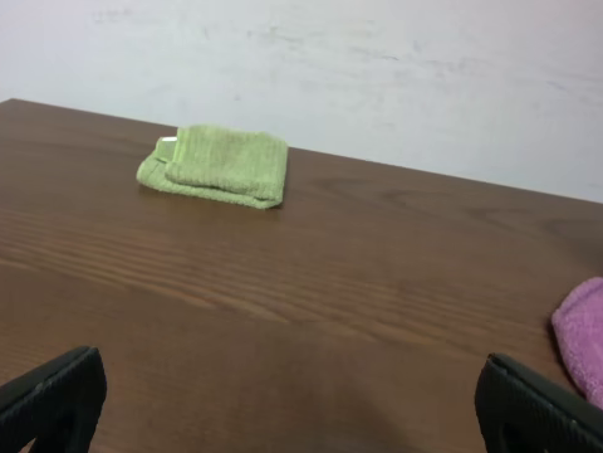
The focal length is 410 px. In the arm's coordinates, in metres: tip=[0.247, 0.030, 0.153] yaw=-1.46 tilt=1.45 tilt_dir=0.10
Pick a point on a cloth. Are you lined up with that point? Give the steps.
Cloth: at (222, 164)
Where the gripper would land, going straight down: below the image
Error right in the image: about -0.064 m
Error up in the image: about 0.381 m
Image right, in the arm's axes = (cos(yaw), sin(yaw)) = (cos(-1.46), sin(-1.46)) = (0.111, -0.994)
Image up, in the arm's axes = (-sin(yaw), cos(yaw)) = (0.994, 0.111)
Move = error right * image right + error up * image up = -0.064 * (0.111, -0.994) + 0.381 * (0.994, 0.111) = (0.372, 0.106) m
Target = tip + move = (0.247, 0.030) + (0.372, 0.106) = (0.619, 0.136) m
Length of the move = sqrt(0.372^2 + 0.106^2) = 0.387 m
Lined up (within 0.02 m)? 0.387 >= 0.02, so no
